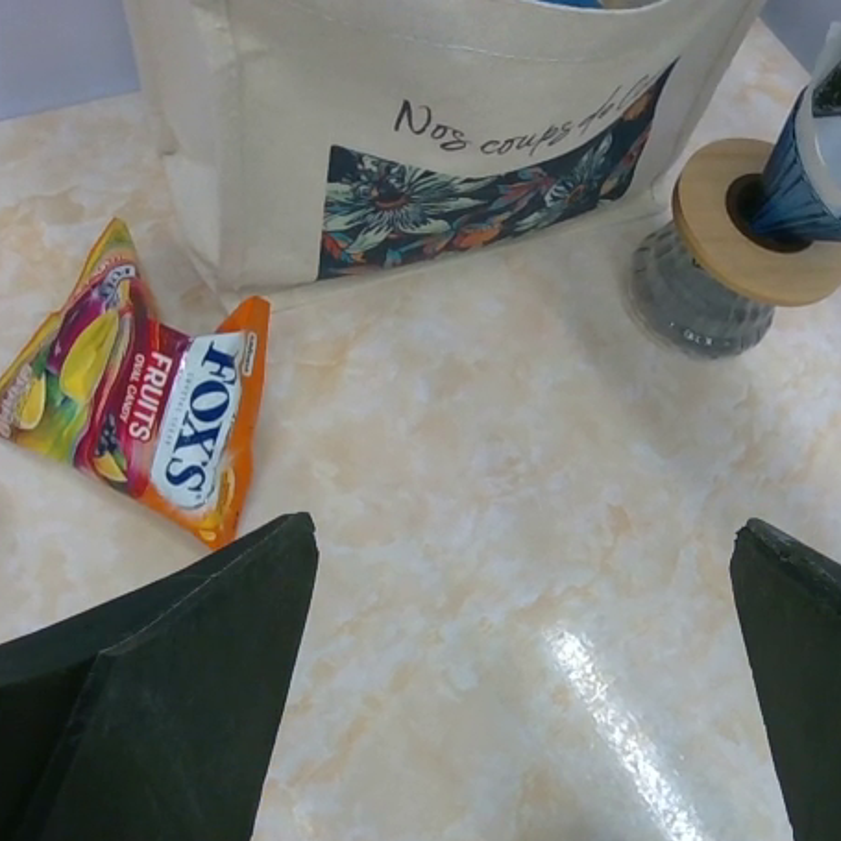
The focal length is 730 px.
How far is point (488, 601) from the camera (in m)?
0.413
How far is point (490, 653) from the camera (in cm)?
40.2
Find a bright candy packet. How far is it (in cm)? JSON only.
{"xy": [145, 405], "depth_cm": 34.9}
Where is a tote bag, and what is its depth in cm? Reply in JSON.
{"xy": [346, 137], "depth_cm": 33.1}
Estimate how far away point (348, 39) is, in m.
0.272
